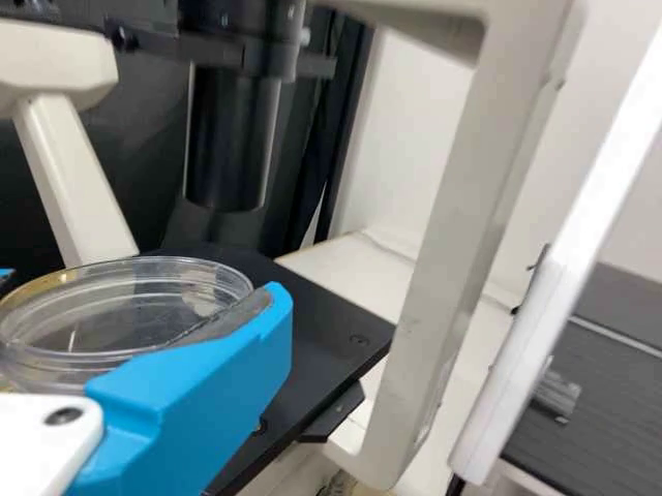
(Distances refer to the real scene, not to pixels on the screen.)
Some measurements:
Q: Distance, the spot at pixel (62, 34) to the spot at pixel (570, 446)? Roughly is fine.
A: Just about 17 inches.
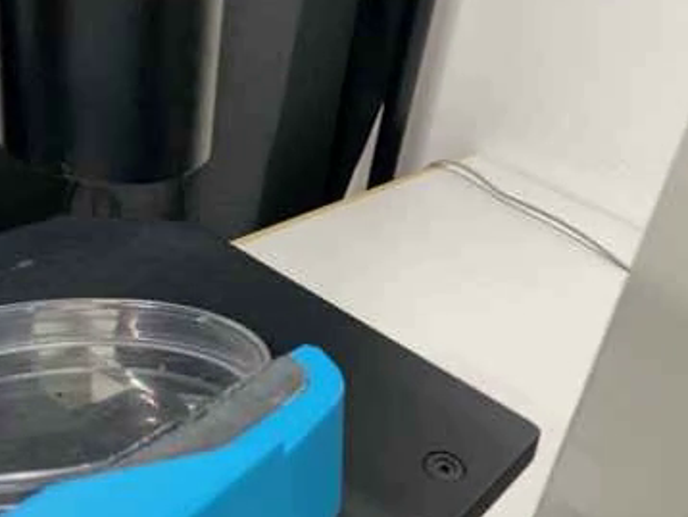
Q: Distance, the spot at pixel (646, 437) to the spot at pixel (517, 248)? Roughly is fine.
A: Just about 27 inches.
